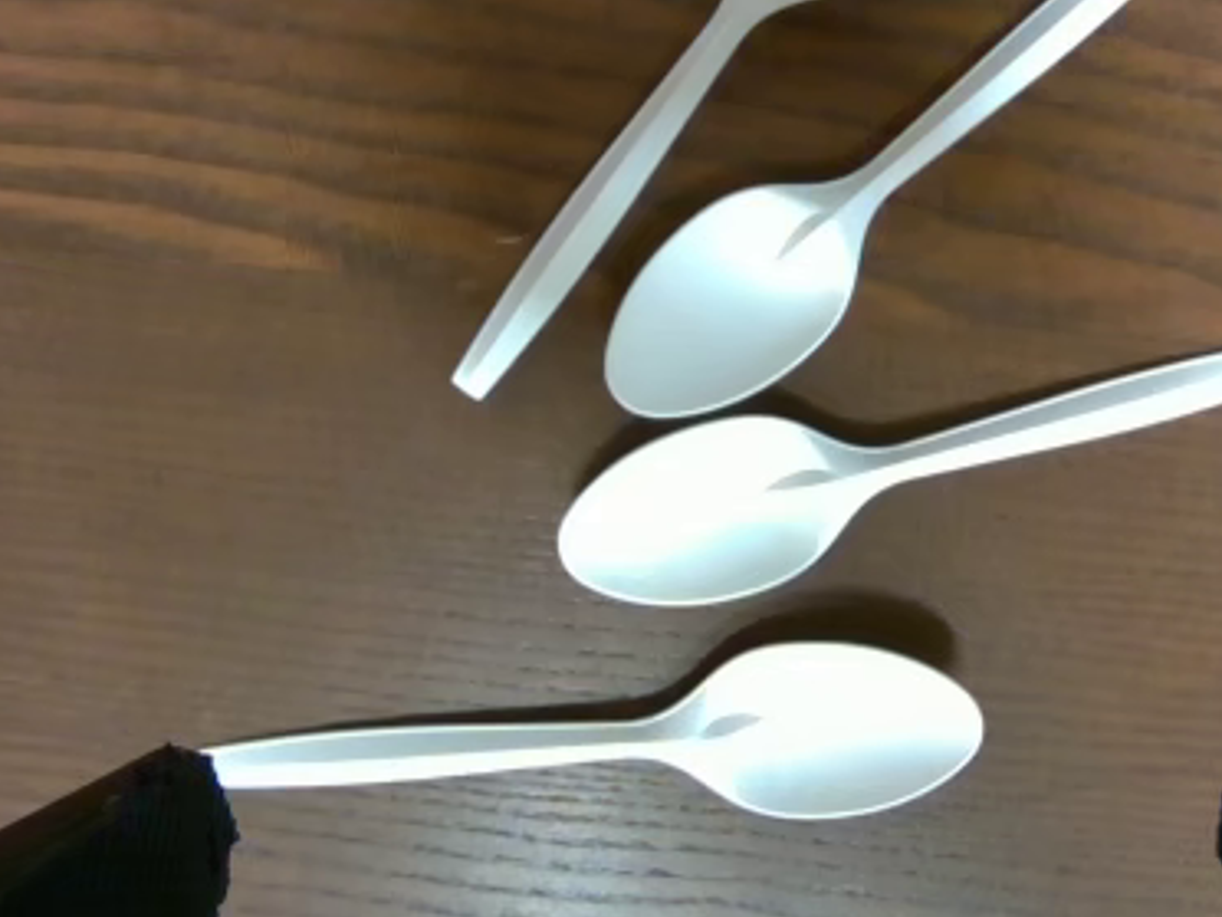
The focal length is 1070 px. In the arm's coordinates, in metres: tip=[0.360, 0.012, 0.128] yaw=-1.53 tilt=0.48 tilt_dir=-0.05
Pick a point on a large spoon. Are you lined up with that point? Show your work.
Large spoon: pixel (819, 731)
Where the gripper would land: (680, 607)
Error right in the picture ≈ 0.030 m
Error up in the picture ≈ -0.026 m
Picture right, in the arm's axes = (cos(yaw), sin(yaw)) = (cos(-1.53), sin(-1.53)) = (0.041, -0.999)
Picture up, in the arm's axes = (-sin(yaw), cos(yaw)) = (0.999, 0.041)
Move = error right × picture right + error up × picture up = 0.030 × (0.041, -0.999) + (-0.026) × (0.999, 0.041) = (-0.025, -0.031) m
Target = tip + move = (0.360, 0.012) + (-0.025, -0.031) = (0.335, -0.019) m
Length of the move = √((-0.025)² + (-0.031)²) = 0.040 m
Lined up (within 0.02 m)? 0.040 ≥ 0.02, so no
